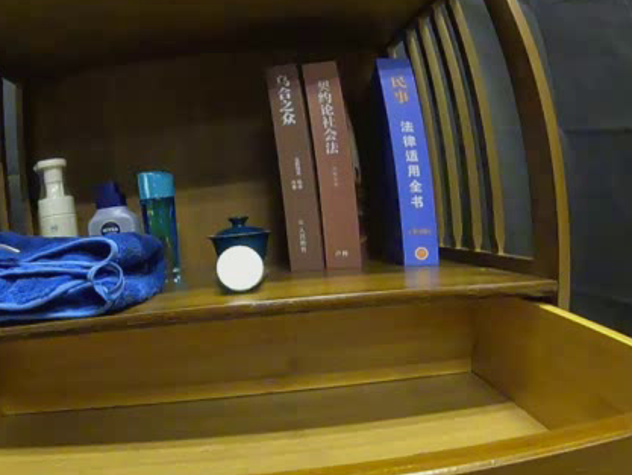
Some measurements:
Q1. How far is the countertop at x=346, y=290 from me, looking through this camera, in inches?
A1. Roughly 14.5 inches

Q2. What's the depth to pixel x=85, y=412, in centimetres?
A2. Roughly 40.7 centimetres

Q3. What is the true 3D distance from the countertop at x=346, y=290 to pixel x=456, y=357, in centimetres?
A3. Roughly 18.0 centimetres

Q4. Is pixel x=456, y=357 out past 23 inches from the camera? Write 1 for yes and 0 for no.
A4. 0

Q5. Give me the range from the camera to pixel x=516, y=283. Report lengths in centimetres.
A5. Roughly 37.4 centimetres

